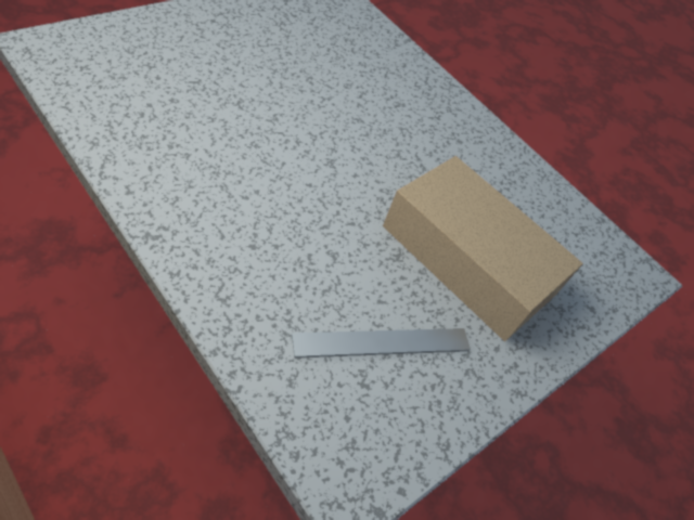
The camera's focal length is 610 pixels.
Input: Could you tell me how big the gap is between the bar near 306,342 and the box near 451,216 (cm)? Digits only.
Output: 2.6
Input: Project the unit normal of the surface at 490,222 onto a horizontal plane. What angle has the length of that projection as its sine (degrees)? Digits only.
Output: 0
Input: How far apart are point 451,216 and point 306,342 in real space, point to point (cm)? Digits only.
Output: 20.0
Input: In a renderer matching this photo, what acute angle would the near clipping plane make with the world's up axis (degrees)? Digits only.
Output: 51
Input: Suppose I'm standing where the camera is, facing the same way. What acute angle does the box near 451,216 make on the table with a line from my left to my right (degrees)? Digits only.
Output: 47
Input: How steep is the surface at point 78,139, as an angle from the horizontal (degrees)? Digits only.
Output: 0
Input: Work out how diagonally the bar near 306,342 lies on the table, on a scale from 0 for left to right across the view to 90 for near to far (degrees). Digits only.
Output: 9
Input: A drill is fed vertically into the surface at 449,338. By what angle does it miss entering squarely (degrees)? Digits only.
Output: 0
